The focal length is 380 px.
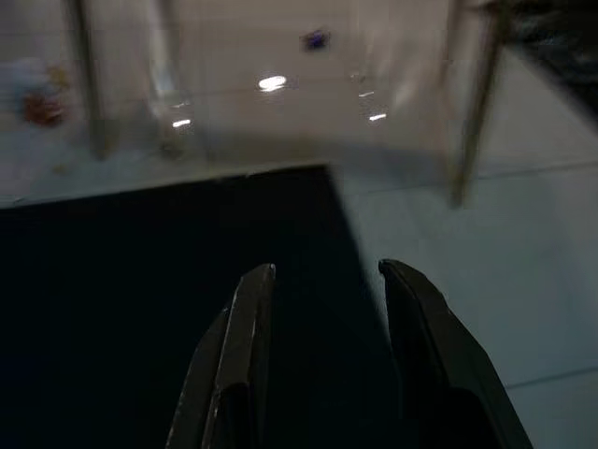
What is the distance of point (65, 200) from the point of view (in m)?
0.995

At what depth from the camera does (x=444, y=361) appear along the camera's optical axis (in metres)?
0.071

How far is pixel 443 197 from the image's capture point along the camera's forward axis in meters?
1.046

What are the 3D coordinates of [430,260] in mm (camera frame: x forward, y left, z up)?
(929, -318, -102)

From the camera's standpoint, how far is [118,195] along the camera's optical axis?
100.7 cm

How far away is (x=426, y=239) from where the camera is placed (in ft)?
3.160

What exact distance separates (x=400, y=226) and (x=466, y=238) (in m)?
0.168

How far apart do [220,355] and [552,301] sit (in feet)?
3.365

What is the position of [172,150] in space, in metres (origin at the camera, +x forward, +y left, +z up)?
(1.133, 0.377, 0.203)

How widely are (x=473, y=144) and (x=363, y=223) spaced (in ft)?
1.069

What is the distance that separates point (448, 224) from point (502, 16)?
0.481 meters

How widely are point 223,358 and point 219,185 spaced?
0.986 meters

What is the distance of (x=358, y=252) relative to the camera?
925 mm

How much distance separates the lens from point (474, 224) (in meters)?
0.996

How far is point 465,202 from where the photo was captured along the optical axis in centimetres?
103.9

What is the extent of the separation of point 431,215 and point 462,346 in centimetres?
98.6

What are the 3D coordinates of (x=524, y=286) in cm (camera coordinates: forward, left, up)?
(90.1, -53.3, -16.1)

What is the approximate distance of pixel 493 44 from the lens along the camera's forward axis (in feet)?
2.651
